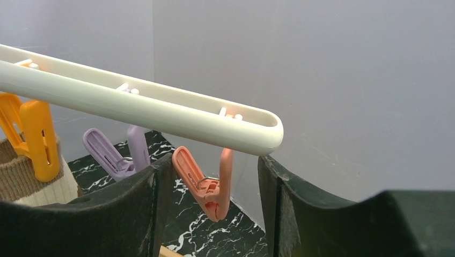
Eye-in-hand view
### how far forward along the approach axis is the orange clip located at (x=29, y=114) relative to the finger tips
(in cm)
Roughly 0.7 cm.

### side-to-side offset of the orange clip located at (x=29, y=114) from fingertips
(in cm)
10.2 cm left.

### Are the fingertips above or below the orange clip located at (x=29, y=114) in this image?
Below.

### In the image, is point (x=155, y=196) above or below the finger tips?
Below.

